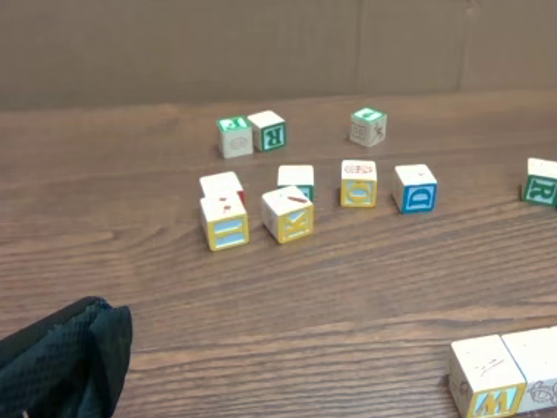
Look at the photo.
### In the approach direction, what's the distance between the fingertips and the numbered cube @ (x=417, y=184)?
Around 28.3 cm

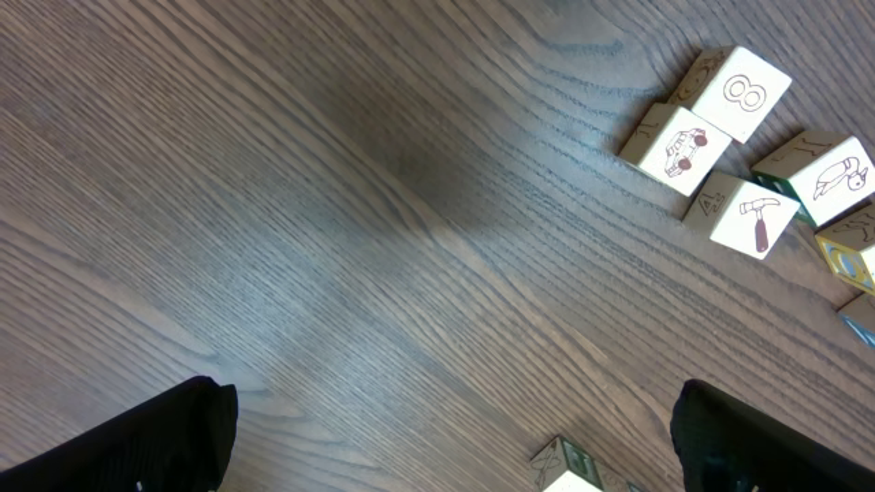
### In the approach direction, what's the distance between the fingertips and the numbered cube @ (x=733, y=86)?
Around 12.6 cm

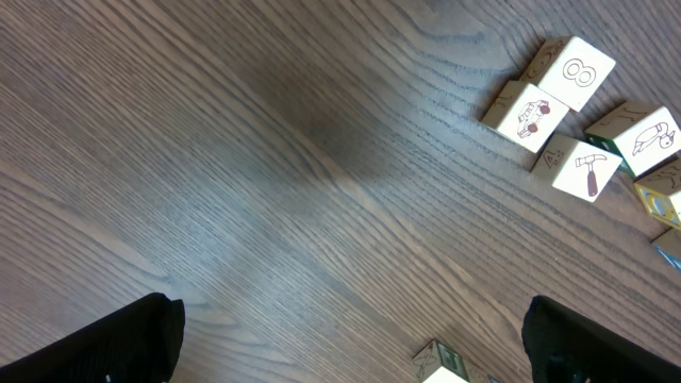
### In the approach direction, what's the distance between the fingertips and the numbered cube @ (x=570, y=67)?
Around 12.6 cm

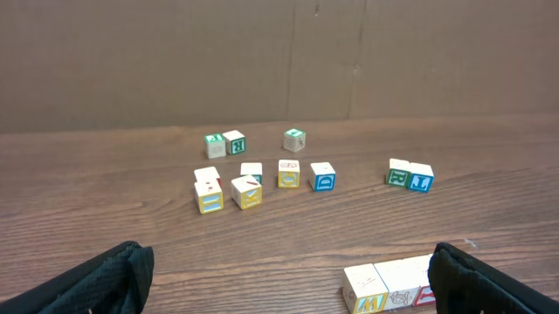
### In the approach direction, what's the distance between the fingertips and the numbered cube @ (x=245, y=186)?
Around 24.6 cm

